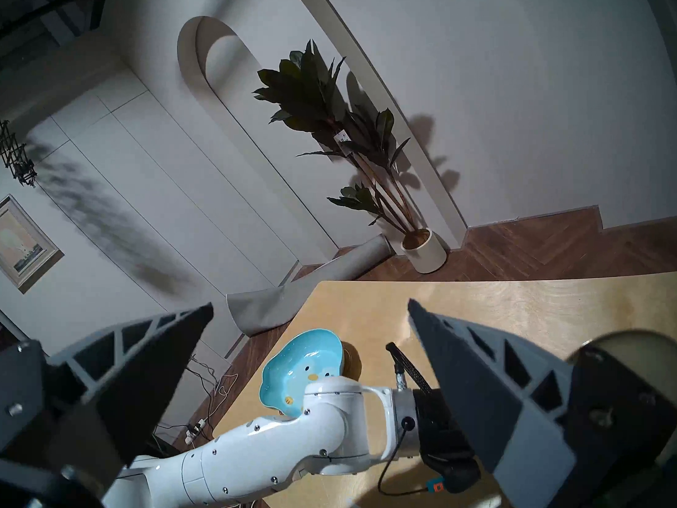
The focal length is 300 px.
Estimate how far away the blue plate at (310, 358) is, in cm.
69.7
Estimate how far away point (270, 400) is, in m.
0.67
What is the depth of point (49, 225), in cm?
190.0
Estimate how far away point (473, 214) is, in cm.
185.2
